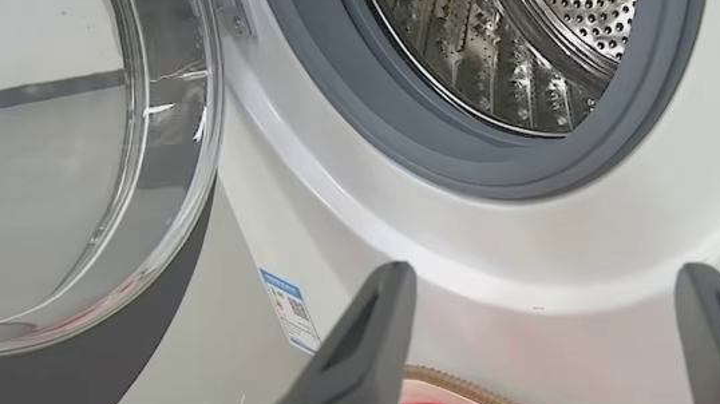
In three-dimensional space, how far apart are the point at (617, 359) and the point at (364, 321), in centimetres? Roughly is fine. 37 cm or so.
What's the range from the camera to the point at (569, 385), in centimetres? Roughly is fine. Roughly 47 cm.
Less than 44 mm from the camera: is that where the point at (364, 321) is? nope
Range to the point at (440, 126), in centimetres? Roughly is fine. About 53 cm.
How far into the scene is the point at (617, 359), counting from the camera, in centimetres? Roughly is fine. It's roughly 42 cm from the lens.
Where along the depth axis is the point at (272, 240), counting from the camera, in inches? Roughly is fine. I'd say 28 in.
